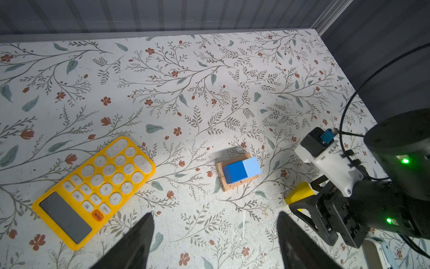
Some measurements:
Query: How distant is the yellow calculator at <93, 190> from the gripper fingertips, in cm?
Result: Estimated at 22.4 cm.
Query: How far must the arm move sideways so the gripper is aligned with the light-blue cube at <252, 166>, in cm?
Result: 7.0 cm to the right or so.
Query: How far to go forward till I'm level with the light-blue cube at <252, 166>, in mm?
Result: Estimated 156 mm.
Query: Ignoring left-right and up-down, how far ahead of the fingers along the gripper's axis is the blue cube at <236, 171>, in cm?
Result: It's 14.5 cm.
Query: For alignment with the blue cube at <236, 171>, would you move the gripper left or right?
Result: Going by the photo, right.
